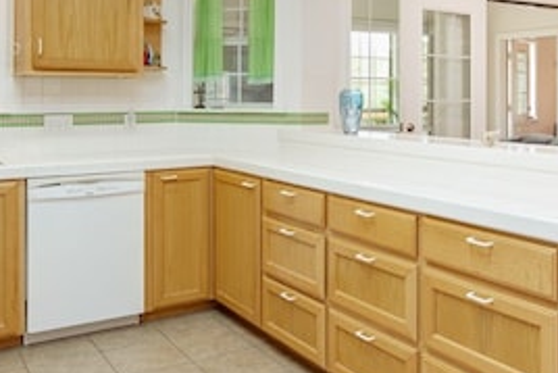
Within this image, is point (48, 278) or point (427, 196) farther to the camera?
point (48, 278)

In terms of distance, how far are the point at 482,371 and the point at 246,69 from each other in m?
2.91

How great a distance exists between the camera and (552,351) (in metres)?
2.00

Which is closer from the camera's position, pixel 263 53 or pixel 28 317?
pixel 28 317

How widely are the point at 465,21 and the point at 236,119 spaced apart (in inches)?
82.3

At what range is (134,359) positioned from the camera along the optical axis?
3541mm

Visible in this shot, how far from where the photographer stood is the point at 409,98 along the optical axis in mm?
5138

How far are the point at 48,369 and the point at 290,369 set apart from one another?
1.18 m

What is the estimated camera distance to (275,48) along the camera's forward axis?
457 cm

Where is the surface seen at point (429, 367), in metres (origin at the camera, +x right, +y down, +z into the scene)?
(0.54, 0.65, 2.50)

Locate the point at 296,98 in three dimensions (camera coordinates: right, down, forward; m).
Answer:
(0.12, -0.57, 4.52)

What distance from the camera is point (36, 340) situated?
376cm

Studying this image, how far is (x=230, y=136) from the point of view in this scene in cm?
466

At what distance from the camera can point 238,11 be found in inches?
183

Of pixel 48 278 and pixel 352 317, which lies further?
pixel 48 278

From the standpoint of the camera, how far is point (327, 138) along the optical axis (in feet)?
12.8

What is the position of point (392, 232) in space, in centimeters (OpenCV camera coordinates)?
(44, 17, 266)

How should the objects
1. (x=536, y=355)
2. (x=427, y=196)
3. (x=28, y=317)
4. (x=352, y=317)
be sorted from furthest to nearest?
(x=28, y=317) → (x=352, y=317) → (x=427, y=196) → (x=536, y=355)

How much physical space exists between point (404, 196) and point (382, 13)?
2.71 metres

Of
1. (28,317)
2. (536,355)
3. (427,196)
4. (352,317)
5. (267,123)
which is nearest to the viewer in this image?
(536,355)

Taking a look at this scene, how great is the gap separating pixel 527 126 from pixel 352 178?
6044 mm

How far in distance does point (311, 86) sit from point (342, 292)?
193cm

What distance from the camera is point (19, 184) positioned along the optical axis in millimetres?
3590
